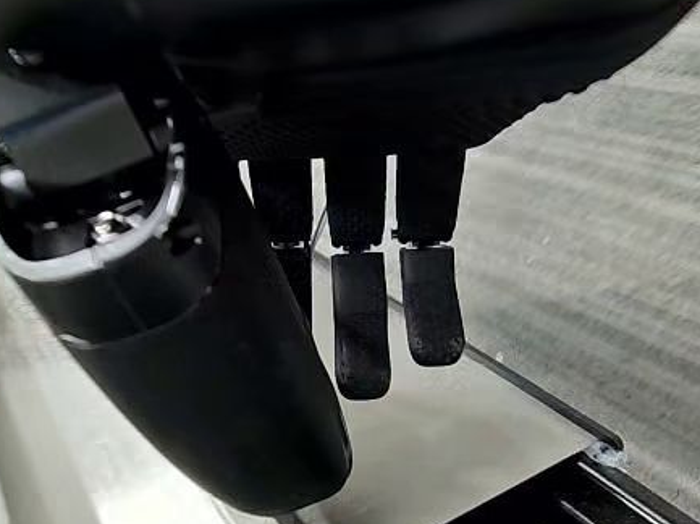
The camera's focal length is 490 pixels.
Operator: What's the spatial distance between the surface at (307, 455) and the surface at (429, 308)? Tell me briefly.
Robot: Estimated: 0.074 metres.
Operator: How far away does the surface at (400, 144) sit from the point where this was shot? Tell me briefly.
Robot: Its depth is about 0.085 metres.
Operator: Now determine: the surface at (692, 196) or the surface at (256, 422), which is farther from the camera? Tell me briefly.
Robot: Probably the surface at (692, 196).
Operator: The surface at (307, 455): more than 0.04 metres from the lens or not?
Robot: Yep.
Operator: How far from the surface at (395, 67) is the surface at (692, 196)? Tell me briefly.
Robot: Estimated: 0.595 metres.
